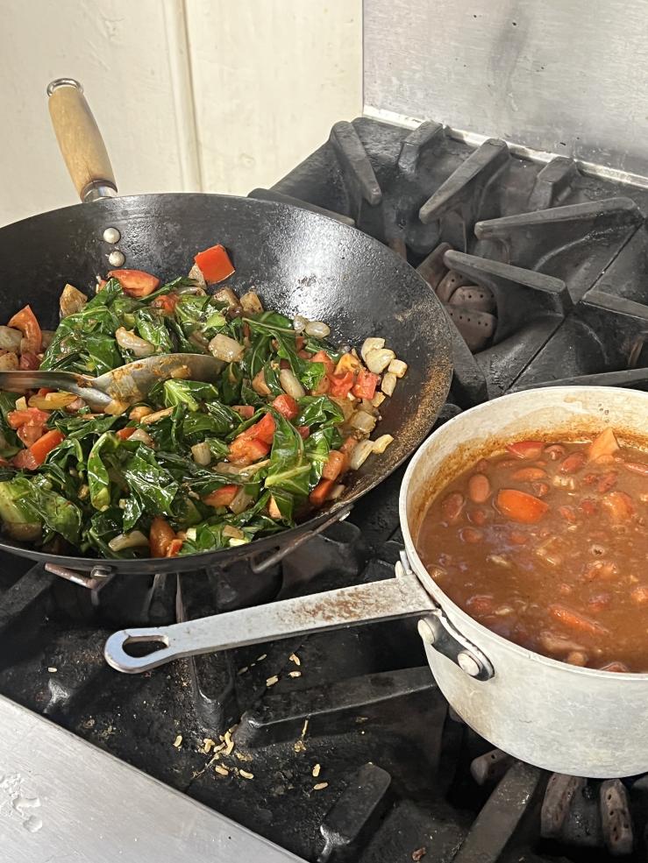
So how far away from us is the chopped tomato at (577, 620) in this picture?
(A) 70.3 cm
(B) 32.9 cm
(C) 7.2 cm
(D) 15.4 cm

(A)

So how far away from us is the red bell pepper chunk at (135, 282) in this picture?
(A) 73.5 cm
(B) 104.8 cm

(B)

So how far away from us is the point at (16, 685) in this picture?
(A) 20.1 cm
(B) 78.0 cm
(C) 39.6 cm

(B)

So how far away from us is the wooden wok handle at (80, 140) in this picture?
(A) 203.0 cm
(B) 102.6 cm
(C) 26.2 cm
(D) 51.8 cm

(B)

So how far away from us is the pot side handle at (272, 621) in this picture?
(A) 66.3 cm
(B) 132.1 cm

(A)

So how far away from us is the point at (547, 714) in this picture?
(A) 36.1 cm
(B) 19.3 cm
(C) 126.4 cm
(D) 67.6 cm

(D)

